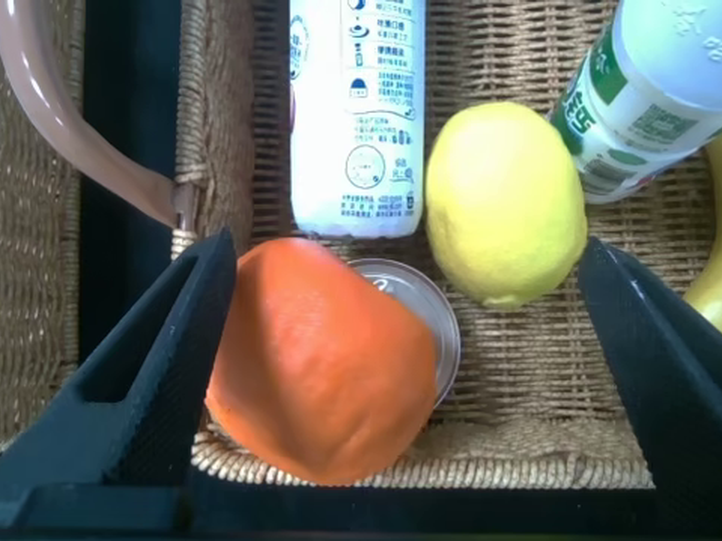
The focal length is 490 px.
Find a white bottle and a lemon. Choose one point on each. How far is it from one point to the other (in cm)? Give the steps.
White bottle: pixel (357, 113), depth ~ 16.2 cm
Lemon: pixel (503, 203), depth ~ 17.3 cm
Offset in the image plane ~ 5.9 cm
Depth offset = 17.3 - 16.2 = 1.1 cm
Distance = sqrt(offset in the image plane**2 + depth offset**2) = sqrt(5.9**2 + 1.1**2) = 6.0 cm
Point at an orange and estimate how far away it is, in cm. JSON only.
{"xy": [322, 361], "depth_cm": 11.6}
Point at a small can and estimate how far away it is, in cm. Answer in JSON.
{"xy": [420, 293], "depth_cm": 18.5}
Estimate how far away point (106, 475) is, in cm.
6.7
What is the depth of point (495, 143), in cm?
17.5
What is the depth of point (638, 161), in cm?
16.9
